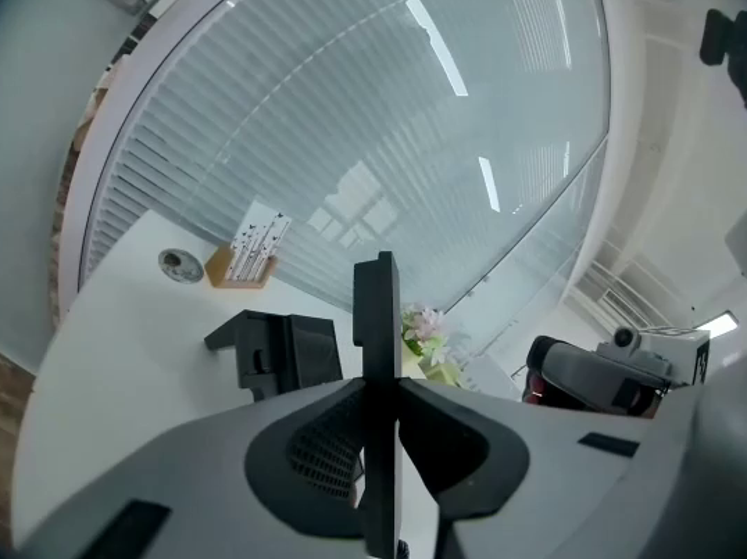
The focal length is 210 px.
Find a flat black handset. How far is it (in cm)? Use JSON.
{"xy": [378, 322], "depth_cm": 11.3}
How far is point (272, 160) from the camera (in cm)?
30.3
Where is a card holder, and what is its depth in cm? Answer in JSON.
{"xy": [250, 248], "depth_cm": 29.1}
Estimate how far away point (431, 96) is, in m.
0.340
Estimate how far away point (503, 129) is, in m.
0.455
